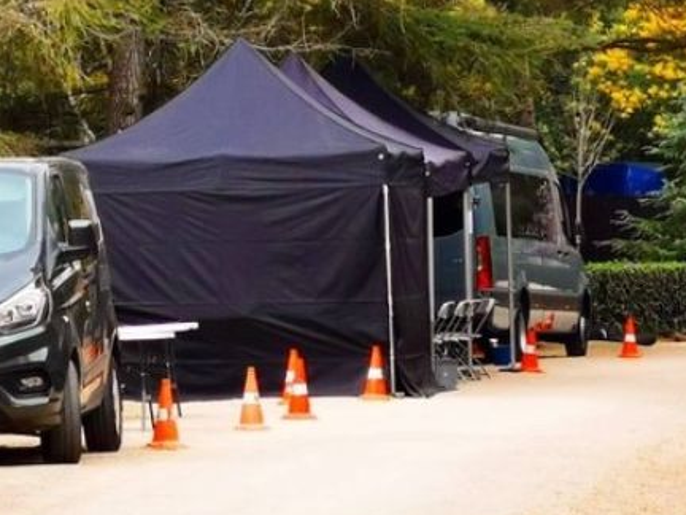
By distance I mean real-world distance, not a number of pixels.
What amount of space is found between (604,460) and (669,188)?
113 ft

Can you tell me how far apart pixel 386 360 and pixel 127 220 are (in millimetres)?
2932

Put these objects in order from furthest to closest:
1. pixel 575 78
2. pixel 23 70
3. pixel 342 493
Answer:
pixel 575 78, pixel 23 70, pixel 342 493

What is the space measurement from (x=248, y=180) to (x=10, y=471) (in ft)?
33.1

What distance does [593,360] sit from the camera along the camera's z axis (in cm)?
4033

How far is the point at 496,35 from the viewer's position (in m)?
36.7

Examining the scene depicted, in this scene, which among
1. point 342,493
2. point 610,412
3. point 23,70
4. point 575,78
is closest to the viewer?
point 342,493

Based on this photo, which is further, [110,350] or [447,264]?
[447,264]

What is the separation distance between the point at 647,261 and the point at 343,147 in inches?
1004

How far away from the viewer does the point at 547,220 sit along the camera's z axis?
3951 cm

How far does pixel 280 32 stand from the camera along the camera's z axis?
35.2 m

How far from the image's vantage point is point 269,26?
34237 millimetres

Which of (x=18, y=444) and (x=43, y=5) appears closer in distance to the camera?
(x=18, y=444)

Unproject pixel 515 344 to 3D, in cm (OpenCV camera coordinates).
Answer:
(214, 107, 3685)

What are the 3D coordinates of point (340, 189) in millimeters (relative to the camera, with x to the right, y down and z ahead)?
(-23, -665, 29220)

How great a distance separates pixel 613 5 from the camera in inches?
1748

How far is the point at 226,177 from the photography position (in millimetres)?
29267

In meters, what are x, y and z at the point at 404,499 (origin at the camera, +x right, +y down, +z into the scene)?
(0.35, 1.38, 16.93)

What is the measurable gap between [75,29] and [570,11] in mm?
15346

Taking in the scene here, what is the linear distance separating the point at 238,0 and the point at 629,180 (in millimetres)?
25280

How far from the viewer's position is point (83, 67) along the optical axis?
117ft

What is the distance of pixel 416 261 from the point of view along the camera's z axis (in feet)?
98.4
